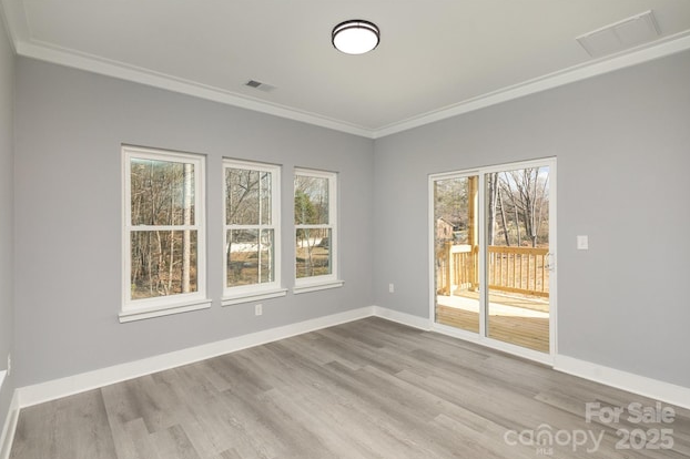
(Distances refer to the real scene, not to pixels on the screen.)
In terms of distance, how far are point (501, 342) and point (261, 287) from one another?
2.76 m

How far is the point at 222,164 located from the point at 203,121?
461 millimetres

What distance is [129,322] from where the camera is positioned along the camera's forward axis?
3148 millimetres

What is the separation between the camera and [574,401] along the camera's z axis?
2.72 m

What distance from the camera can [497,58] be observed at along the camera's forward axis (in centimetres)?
299

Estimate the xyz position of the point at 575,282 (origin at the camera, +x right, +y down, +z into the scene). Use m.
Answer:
(2.11, 0.48, 3.26)

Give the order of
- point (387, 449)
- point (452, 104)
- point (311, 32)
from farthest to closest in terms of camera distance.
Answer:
point (452, 104) > point (311, 32) > point (387, 449)

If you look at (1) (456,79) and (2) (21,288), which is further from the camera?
(1) (456,79)

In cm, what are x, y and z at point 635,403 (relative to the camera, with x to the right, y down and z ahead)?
(221, 132, 270)

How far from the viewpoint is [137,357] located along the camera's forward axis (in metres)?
3.19

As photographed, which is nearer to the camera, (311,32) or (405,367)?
(311,32)

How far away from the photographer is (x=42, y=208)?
2769mm

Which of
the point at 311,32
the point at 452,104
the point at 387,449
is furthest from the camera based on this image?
the point at 452,104

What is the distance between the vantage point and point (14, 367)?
2613 millimetres

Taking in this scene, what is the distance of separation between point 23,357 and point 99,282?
706mm

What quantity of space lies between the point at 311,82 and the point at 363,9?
1.27 metres

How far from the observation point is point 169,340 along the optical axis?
3.38 meters

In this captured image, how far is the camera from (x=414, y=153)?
470 cm

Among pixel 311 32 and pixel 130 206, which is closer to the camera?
pixel 311 32

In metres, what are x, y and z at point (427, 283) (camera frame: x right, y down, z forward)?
(1.07, 0.69, 4.58)

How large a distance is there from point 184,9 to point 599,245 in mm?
3705

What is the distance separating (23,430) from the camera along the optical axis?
235cm

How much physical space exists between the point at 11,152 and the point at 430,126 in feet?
13.3
